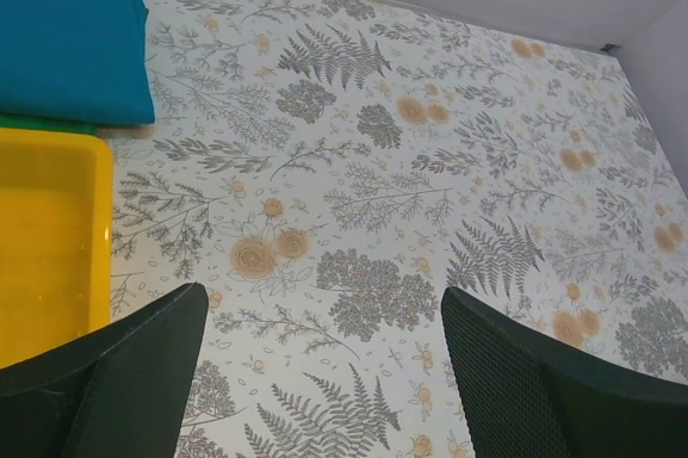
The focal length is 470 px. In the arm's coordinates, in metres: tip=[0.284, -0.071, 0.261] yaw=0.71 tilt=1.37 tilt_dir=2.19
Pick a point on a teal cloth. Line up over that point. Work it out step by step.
Teal cloth: at (49, 20)
Where the gripper would land: (194, 400)
Gap right in the picture: about -0.163 m
Gap up in the picture: about 0.277 m
Picture right, in the arm's axes = (cos(yaw), sin(yaw)) = (cos(0.71), sin(0.71)) = (0.758, 0.652)
Picture up, in the arm's axes = (-sin(yaw), cos(yaw)) = (-0.652, 0.758)
Move = gap right * picture right + gap up * picture up = -0.163 * (0.758, 0.652) + 0.277 * (-0.652, 0.758) = (-0.304, 0.104) m
New position = tip + move = (0.284, -0.071) + (-0.304, 0.104) = (-0.020, 0.033) m
Length of the move = sqrt((-0.304)^2 + 0.104^2) = 0.321 m
Lined up before moving (within 0.02 m)? 0.321 >= 0.02, so no
